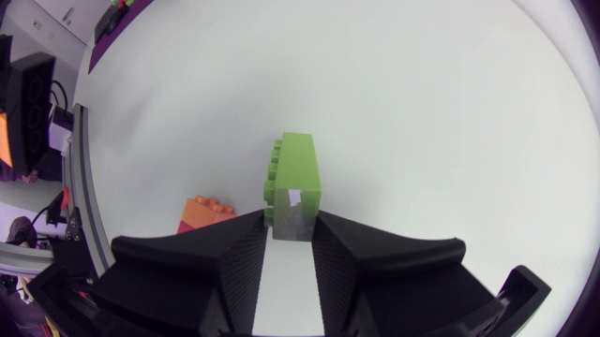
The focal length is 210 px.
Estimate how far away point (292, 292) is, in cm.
14.3
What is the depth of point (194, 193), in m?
0.184
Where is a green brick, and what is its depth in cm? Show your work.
Pixel: (292, 183)
Opposite edges: (265, 184), (321, 188)
Span in pixels = √((321 − 265)² + (188 − 184)²) = 56 px
Real span ≈ 2.9 cm
Distance from the camera = focal length × real span / span in pixels = 210 × 2.9 / 56 = 10.9 cm
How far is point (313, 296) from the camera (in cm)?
13.9
